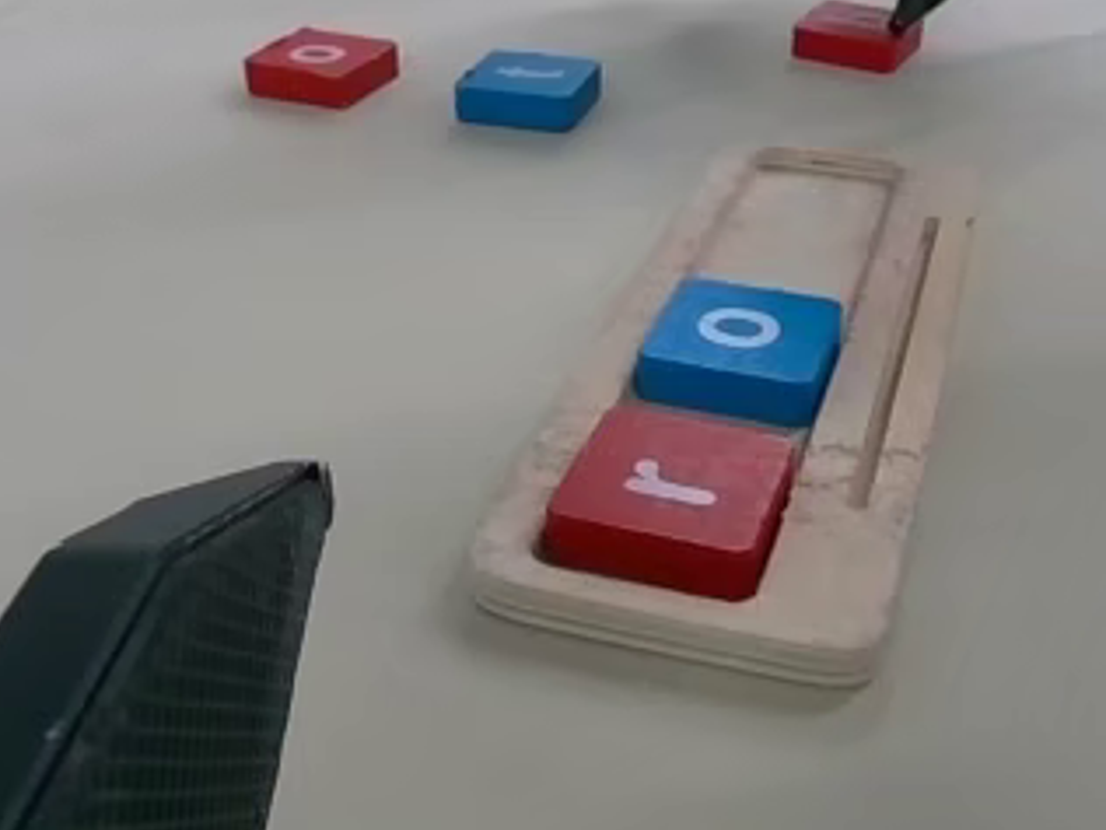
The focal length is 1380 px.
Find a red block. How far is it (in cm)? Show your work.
Pixel: (673, 499)
Opposite edges: (565, 476), (780, 524)
Apparent size = sqrt((780 - 565)^2 + (524 - 476)^2) = 220 px
Physical size ≈ 3.1 cm
Distance from the camera = focal length * physical size / apparent size = 1380 * 3.1 / 220 = 19.4 cm
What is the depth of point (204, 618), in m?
0.076
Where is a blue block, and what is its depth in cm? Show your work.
Pixel: (736, 348)
Opposite edges: (649, 334), (831, 366)
Apparent size = sqrt((831 - 649)^2 + (366 - 334)^2) = 185 px
Physical size ≈ 3.0 cm
Distance from the camera = focal length * physical size / apparent size = 1380 * 3.0 / 185 = 22.4 cm
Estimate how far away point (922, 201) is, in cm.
29.1
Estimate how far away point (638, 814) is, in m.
0.157
